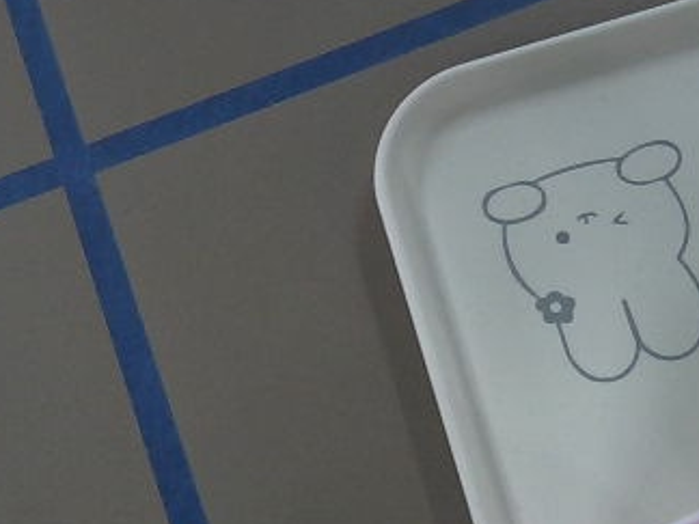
From where the picture was taken, the surface at column 428, row 242 is about 29 cm away.
From where the picture was taken, the surface at column 417, row 400 is about 28 cm away.
From where the picture was taken, the surface at column 285, row 113 is about 31 cm away.
From where the picture was taken, the surface at column 680, row 391 is about 27 cm away.
From where the picture was taken, the surface at column 406, row 277 is about 28 cm away.
